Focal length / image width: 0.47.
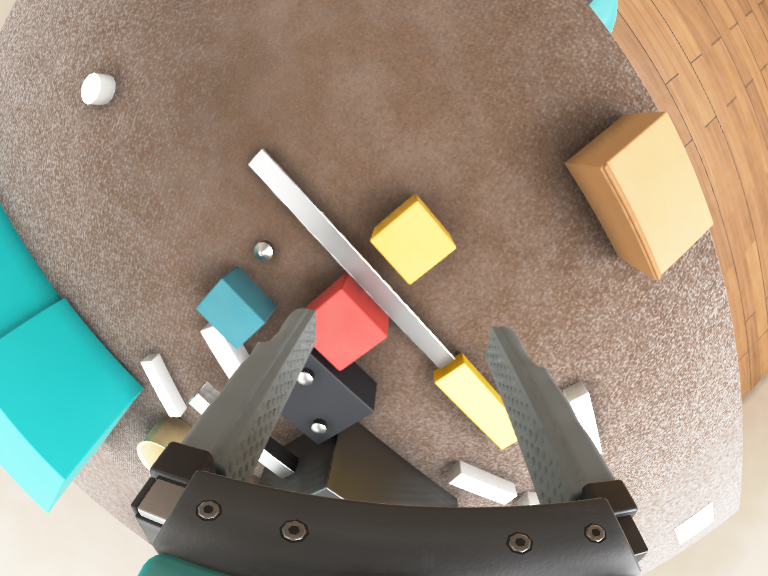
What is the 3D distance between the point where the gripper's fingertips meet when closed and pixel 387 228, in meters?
0.133

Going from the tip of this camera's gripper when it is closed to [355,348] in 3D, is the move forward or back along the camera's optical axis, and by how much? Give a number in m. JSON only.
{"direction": "forward", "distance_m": 0.156}

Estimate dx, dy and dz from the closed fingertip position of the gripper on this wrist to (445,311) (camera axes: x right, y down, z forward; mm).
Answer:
(53, 2, 193)

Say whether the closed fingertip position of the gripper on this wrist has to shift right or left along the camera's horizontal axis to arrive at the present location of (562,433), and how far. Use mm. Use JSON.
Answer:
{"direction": "right", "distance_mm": 42}

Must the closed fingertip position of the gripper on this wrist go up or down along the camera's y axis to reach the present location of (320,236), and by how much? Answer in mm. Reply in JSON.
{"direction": "up", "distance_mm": 69}

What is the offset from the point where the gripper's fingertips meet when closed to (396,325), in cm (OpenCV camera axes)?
(0.4, 1.6, 20.1)

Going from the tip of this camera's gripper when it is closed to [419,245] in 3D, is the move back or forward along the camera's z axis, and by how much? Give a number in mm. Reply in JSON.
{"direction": "forward", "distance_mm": 118}

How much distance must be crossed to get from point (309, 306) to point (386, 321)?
3.03 inches

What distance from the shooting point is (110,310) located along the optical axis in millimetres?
385

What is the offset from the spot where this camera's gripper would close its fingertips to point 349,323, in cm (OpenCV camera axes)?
(-3.9, 0.9, 14.7)

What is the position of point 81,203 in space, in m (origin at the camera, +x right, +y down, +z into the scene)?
(-0.376, -0.105, 0.332)

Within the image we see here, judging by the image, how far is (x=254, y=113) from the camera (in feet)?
0.971

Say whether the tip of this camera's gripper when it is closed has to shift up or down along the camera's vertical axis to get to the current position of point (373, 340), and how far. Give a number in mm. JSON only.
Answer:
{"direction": "down", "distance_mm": 25}

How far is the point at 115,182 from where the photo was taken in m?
0.322

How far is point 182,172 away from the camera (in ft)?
1.043

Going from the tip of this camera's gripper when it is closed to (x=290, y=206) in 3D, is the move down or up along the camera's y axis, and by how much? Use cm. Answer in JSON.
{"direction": "up", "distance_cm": 9.6}

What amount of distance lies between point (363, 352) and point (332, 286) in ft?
0.228

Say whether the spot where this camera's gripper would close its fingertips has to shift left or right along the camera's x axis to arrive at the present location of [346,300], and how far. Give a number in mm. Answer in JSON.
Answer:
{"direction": "left", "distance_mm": 40}

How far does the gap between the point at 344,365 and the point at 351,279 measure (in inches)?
3.16

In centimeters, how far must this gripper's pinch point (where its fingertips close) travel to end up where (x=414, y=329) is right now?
19.1
